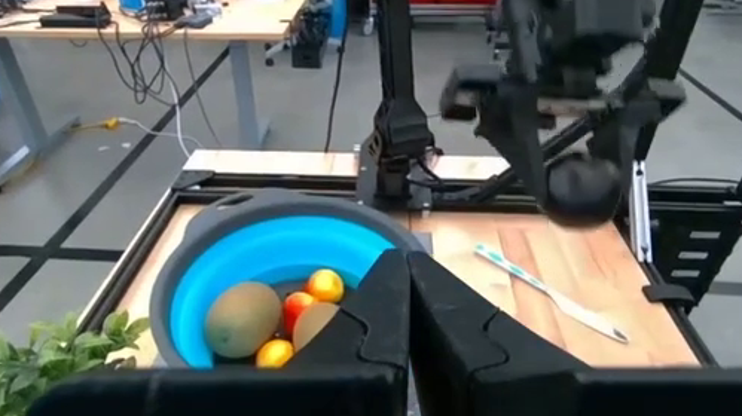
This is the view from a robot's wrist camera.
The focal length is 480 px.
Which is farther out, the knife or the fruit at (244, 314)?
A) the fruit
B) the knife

B

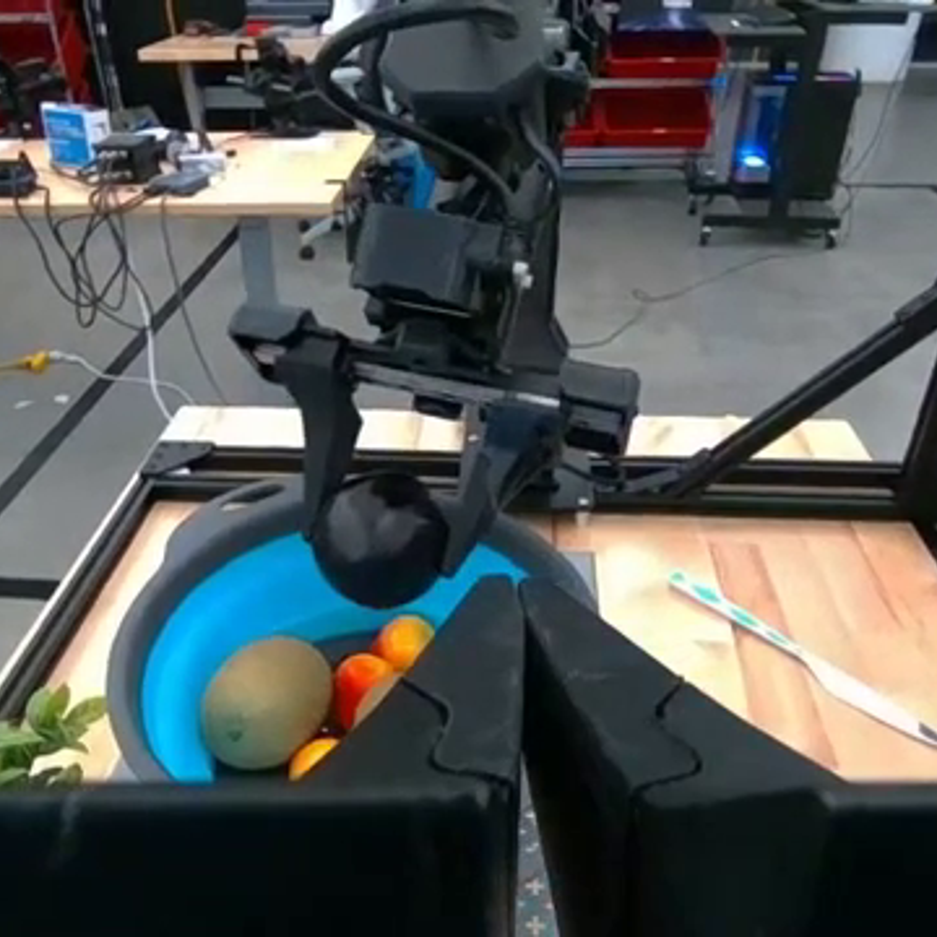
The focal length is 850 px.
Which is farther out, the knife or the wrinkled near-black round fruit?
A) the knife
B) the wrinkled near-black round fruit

A

